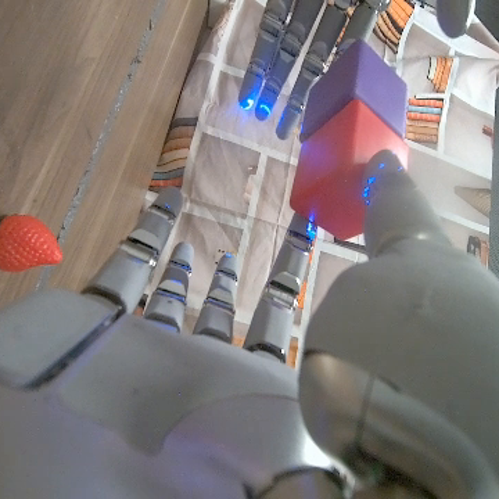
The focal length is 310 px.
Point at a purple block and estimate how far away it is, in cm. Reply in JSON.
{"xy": [361, 78], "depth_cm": 14.2}
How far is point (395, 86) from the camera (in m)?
0.153
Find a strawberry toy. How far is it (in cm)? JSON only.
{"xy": [24, 248], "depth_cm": 22.7}
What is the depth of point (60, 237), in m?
0.335
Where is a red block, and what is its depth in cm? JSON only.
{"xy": [338, 150], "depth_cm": 13.2}
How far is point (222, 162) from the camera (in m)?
0.670
